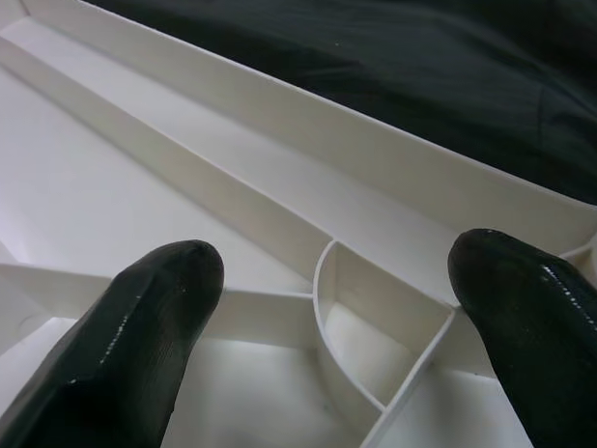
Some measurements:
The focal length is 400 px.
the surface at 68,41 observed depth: 27 cm
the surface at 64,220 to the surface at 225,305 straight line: 11 cm
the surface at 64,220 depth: 18 cm
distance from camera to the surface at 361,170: 18 cm
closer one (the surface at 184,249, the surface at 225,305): the surface at 184,249
